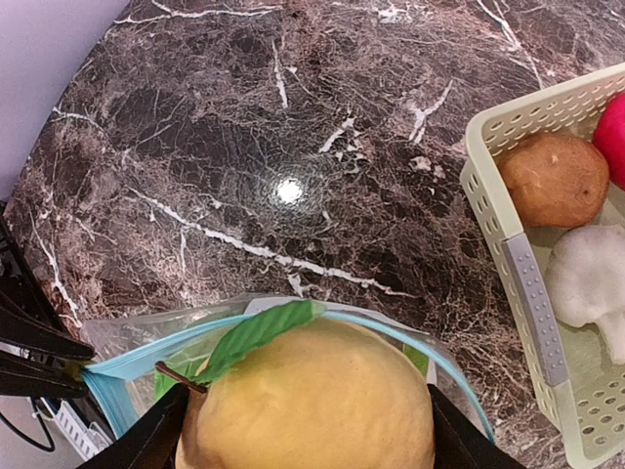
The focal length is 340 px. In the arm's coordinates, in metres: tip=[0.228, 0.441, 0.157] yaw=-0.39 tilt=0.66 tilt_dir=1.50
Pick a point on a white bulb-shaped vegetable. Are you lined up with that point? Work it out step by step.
White bulb-shaped vegetable: at (584, 276)
Where the gripper would land, going straight down: (304, 405)
Gap right in the image ≈ 0.162 m
Gap up in the image ≈ 0.037 m
Image right, in the arm's axes = (cos(yaw), sin(yaw)) = (cos(-0.39), sin(-0.39)) = (0.925, -0.380)
Image up, in the arm's axes = (-sin(yaw), cos(yaw)) = (0.380, 0.925)
Move = gap right · image right + gap up · image up = 0.162 · (0.925, -0.380) + 0.037 · (0.380, 0.925) = (0.164, -0.027) m
Goal = tip + move = (0.228, 0.441) + (0.164, -0.027) = (0.392, 0.414) m
Distance to move = √(0.164² + (-0.027)²) = 0.166 m
Lined up (within 0.02 m)? 0.166 ≥ 0.02, so no
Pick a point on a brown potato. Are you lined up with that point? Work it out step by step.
Brown potato: at (557, 175)
Where the gripper would land, going straight down: (304, 405)
Gap right in the image ≈ 0.134 m
Gap up in the image ≈ 0.097 m
Image right, in the arm's axes = (cos(yaw), sin(yaw)) = (cos(-0.39), sin(-0.39)) = (0.925, -0.380)
Image up, in the arm's axes = (-sin(yaw), cos(yaw)) = (0.380, 0.925)
Move = gap right · image right + gap up · image up = 0.134 · (0.925, -0.380) + 0.097 · (0.380, 0.925) = (0.161, 0.039) m
Goal = tip + move = (0.228, 0.441) + (0.161, 0.039) = (0.389, 0.480) m
Distance to move = √(0.161² + 0.039²) = 0.166 m
Lined up (within 0.02 m)? 0.166 ≥ 0.02, so no
